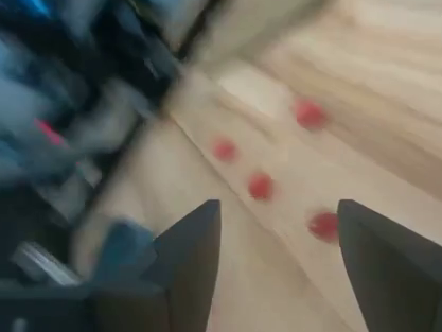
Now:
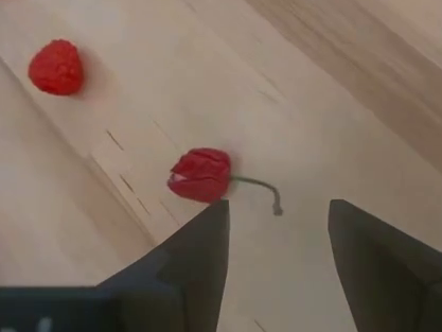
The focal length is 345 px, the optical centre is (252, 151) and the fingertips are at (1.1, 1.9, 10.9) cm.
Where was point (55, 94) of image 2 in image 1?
[256, 199]
